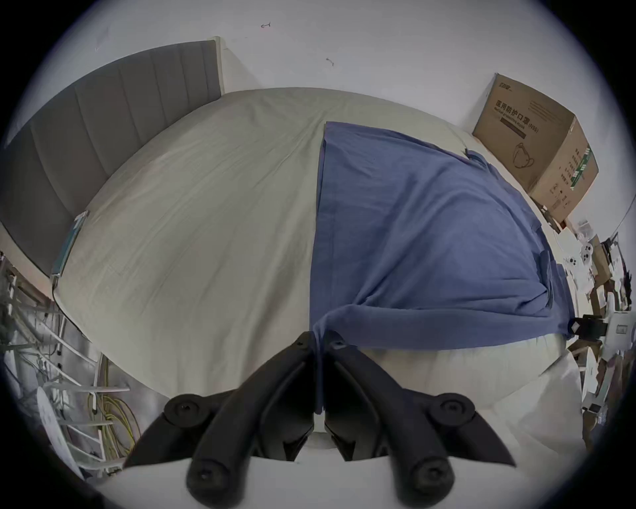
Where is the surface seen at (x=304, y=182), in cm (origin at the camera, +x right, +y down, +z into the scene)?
(-1.8, -10.1, 24.6)

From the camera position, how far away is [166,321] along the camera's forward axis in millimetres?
134

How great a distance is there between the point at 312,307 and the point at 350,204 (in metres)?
0.134

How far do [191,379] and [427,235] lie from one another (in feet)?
0.952

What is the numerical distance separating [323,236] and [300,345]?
0.423 ft

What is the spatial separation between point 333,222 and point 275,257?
7.6 centimetres

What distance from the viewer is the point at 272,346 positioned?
0.455 ft

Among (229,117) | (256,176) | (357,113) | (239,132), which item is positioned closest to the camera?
(256,176)

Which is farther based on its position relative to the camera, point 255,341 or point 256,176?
point 256,176

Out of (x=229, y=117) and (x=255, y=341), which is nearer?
(x=255, y=341)

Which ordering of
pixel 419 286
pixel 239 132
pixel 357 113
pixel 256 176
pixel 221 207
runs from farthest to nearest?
pixel 357 113
pixel 239 132
pixel 256 176
pixel 221 207
pixel 419 286

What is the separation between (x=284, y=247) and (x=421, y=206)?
19.4 cm

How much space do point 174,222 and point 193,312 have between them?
130 millimetres

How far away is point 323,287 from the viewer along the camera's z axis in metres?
0.169

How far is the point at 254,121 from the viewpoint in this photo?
0.381 meters

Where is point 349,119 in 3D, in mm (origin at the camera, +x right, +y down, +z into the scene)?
(84, -371, 423)

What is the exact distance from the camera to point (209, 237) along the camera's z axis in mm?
188

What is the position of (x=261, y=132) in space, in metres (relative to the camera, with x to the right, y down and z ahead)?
(-0.121, -0.262, 0.337)

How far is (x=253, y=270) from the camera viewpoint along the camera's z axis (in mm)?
172

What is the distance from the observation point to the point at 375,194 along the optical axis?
9.54 inches

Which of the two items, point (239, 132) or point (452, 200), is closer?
point (452, 200)

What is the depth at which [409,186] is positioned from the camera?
25.8 cm

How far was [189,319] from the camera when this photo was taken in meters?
0.140
